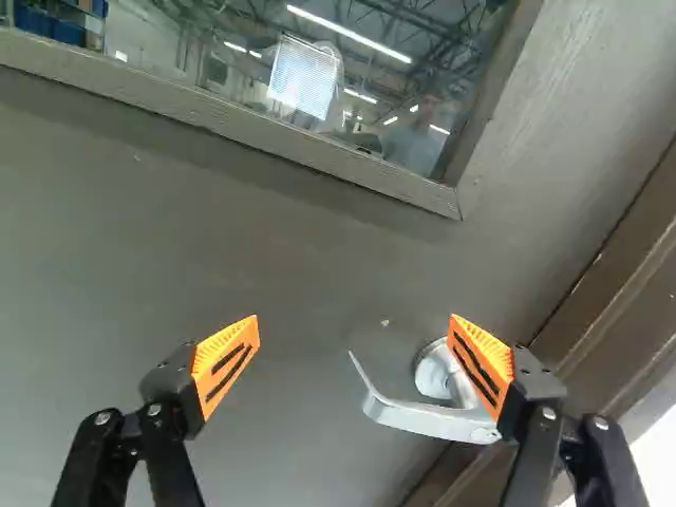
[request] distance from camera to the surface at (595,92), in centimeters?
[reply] 17.1
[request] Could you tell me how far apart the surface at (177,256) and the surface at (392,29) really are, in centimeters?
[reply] 22.6
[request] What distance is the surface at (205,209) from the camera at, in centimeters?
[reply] 19.4
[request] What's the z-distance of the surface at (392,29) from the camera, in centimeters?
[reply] 15.8
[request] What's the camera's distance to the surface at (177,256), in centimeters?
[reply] 20.7
